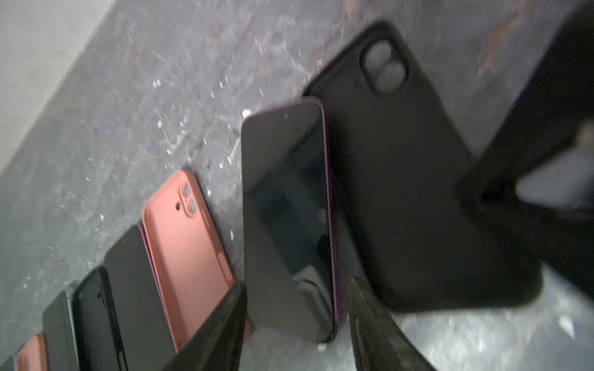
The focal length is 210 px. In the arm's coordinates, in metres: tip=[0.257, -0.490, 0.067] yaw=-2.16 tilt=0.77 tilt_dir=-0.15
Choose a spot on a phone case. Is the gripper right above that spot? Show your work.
Phone case: at (149, 351)
Where the gripper would land: (318, 276)
Gap right in the image ≈ -0.177 m
Gap up in the image ≈ -0.079 m
Image right, in the arm's axes = (cos(yaw), sin(yaw)) = (cos(-2.16), sin(-2.16)) = (-0.556, -0.831)
Image up, in the arm's axes = (-sin(yaw), cos(yaw)) = (0.831, -0.556)
Move = gap right × image right + gap up × image up = -0.177 × (-0.556, -0.831) + (-0.079) × (0.831, -0.556) = (0.033, 0.191) m
Target = tip + move = (0.257, -0.490) + (0.033, 0.191) = (0.290, -0.299) m
Distance to move = √(0.033² + 0.191²) = 0.194 m
Lined up (within 0.02 m)? 0.194 ≥ 0.02, so no
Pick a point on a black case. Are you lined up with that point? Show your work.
Black case: at (434, 264)
Where the gripper would land: (318, 276)
Gap right in the image ≈ 0.064 m
Gap up in the image ≈ 0.008 m
Image right, in the arm's axes = (cos(yaw), sin(yaw)) = (cos(-2.16), sin(-2.16)) = (-0.556, -0.831)
Image up, in the arm's axes = (-sin(yaw), cos(yaw)) = (0.831, -0.556)
Move = gap right × image right + gap up × image up = 0.064 × (-0.556, -0.831) + 0.008 × (0.831, -0.556) = (-0.029, -0.058) m
Target = tip + move = (0.257, -0.490) + (-0.029, -0.058) = (0.228, -0.548) m
Distance to move = √((-0.029)² + (-0.058)²) = 0.065 m
Lined up (within 0.02 m)? 0.065 ≥ 0.02, so no
